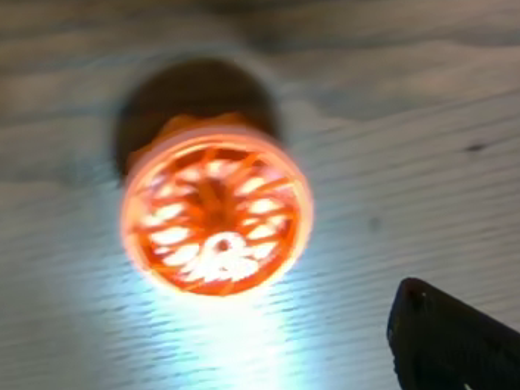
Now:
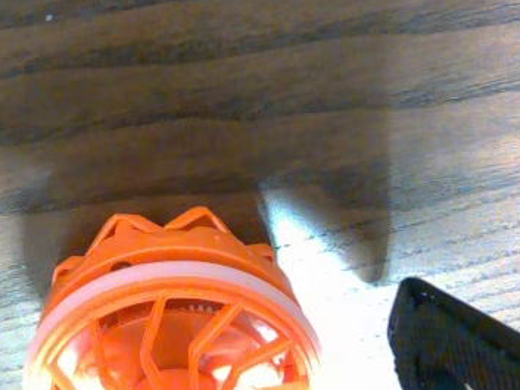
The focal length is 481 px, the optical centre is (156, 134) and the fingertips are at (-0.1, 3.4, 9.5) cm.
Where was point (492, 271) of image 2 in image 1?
[424, 169]
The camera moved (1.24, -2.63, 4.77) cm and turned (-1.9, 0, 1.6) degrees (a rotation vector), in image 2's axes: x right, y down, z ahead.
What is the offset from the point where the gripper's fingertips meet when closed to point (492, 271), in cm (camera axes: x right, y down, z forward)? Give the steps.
In image 1: (424, 169)
Lens distortion: small
Corrected for the turn = (424, 169) rotated by (1.9, 0, -1.6) degrees = (424, 146)
Shift in y = 146 - 271 = -125 px
Pixels from centre = 146 - 134 = 12 px
Depth = (focal length * move down - pixels from centre * move ahead) / shift = (481 * (-2.63) - 12 * 4.77) / (-125) = (-1265.03 - 57.24) / (-125) = -1322.27 / (-125) = 10.6 cm
Right of the camera = (x - centre x) * depth / focal length = (492 - 156) * 10.6 / 481 = 7.4 cm
Down from the camera = (y - centre y) * depth / focal length = (271 - 134) * 10.6 / 481 = 3.0 cm
From the fingertips = (right, down, depth) - fingertips = (7.4, 3.0, 10.6) - (-0.1, 3.4, 9.5) = (7.5, -0.4, 1.1) cm
If I closed now, would that point be between the fingertips? no
